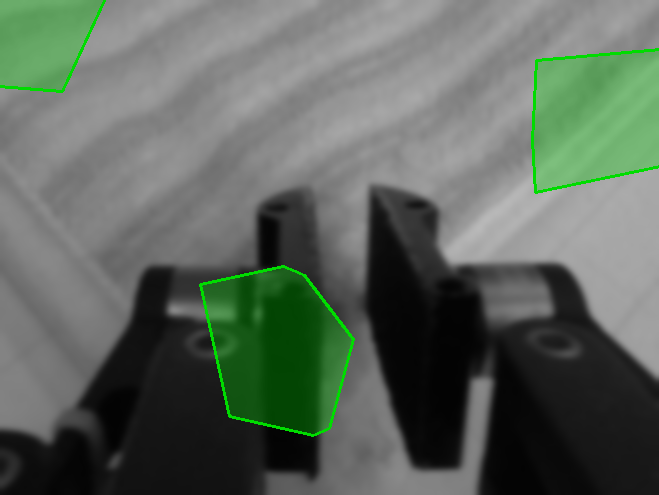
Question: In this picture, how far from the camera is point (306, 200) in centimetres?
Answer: 10.1 cm

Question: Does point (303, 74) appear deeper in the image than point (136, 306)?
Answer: Yes

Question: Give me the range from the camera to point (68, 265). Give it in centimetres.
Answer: 12.9 cm

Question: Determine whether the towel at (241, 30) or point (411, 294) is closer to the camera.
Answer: Point (411, 294)

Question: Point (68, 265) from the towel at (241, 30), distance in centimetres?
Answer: 7.6 cm

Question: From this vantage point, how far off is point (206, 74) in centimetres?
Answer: 15.4 cm

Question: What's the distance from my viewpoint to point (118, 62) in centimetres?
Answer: 15.3 cm

